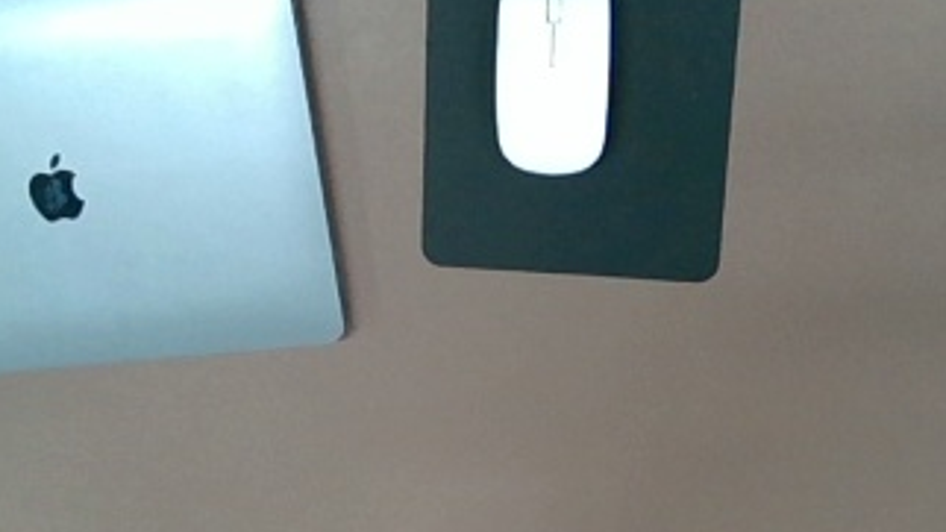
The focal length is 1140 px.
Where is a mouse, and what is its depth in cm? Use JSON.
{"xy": [556, 1], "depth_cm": 58.2}
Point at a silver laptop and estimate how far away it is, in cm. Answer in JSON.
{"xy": [54, 171], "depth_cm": 62.8}
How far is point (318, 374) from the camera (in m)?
0.66
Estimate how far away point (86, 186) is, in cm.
62.9
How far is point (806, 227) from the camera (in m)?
0.62
